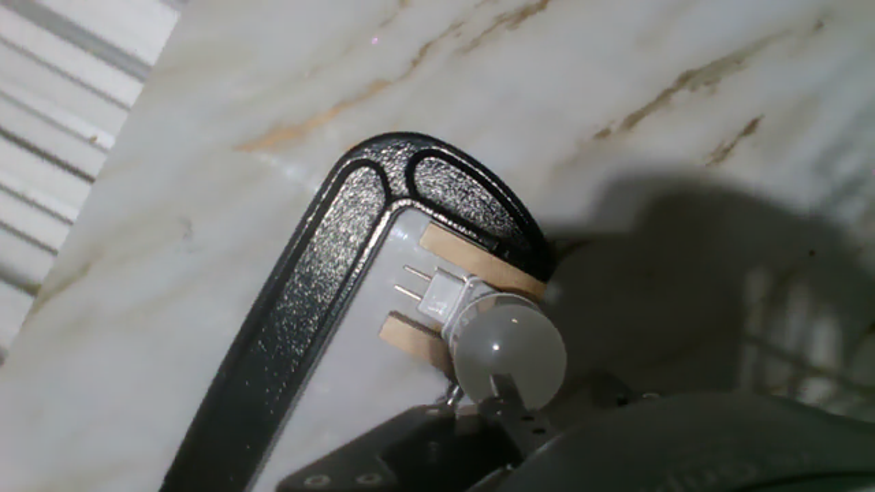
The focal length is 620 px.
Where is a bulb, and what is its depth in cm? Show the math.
Position in the image: (506, 335)
Edge pixels: (451, 344), (564, 356)
Span in pixels = sqrt((564 - 451)**2 + (356 - 344)**2) = 114 px
Physical span ~ 4.8 cm
Distance from the camera = focal length * physical span / span in pixels = 620 * 4.8 / 114 = 26.1 cm
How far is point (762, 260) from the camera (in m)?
0.374
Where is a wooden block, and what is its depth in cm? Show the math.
Position in the image: (451, 246)
Edge pixels: (424, 232), (541, 297)
Span in pixels = sqrt((541 - 424)**2 + (297 - 232)**2) = 134 px
Physical span ~ 7.5 cm
Distance from the camera = focal length * physical span / span in pixels = 620 * 7.5 / 134 = 34.7 cm
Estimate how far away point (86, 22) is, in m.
0.355
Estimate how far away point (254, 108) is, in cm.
35.9
